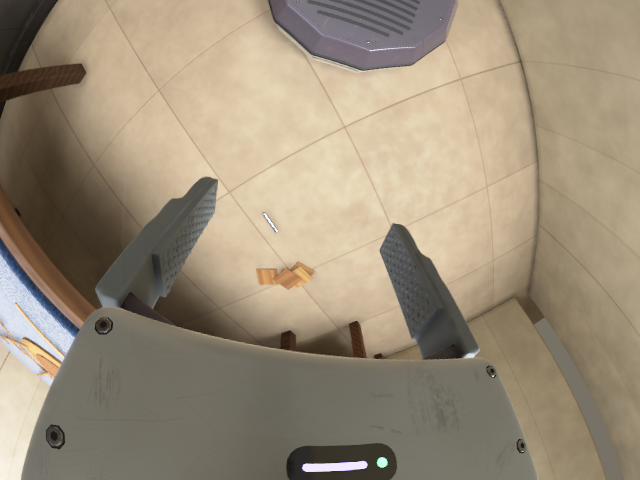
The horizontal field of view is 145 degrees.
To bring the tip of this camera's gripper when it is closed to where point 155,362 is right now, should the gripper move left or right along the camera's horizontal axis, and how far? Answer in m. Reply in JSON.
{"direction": "left", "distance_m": 0.020}

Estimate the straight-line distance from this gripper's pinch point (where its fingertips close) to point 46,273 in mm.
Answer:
531

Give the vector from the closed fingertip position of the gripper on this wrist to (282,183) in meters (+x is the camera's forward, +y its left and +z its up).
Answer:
(0.783, 0.132, 0.199)

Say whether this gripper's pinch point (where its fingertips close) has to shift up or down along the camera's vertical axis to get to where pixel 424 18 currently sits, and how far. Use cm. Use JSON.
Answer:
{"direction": "up", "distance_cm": 54.2}

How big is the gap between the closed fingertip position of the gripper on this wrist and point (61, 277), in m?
0.529

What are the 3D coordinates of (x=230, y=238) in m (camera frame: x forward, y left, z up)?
(1.051, 0.389, 0.007)

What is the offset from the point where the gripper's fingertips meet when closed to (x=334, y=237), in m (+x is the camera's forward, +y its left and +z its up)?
(0.929, -0.071, -0.003)

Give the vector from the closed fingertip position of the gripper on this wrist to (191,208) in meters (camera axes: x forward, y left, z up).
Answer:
(-0.047, 0.046, 0.000)

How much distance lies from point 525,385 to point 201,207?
175.3cm

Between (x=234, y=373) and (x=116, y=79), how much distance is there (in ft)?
3.833

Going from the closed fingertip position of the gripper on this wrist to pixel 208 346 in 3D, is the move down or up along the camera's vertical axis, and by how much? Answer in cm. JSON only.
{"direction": "down", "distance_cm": 3.3}

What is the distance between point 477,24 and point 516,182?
29.43 inches

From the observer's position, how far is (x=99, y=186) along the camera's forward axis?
0.850 meters

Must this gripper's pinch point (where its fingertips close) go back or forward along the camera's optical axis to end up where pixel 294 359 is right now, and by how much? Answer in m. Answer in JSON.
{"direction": "back", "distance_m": 0.100}

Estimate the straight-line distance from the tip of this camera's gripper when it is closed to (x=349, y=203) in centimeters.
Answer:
86.3

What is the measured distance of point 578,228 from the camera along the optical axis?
0.724 m

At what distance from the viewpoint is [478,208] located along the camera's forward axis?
3.358 feet

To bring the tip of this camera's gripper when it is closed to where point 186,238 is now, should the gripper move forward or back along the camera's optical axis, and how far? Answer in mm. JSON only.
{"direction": "back", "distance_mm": 50}

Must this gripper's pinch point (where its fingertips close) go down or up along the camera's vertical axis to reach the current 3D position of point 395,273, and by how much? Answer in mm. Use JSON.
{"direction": "down", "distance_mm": 32}

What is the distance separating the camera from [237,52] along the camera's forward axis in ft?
2.126
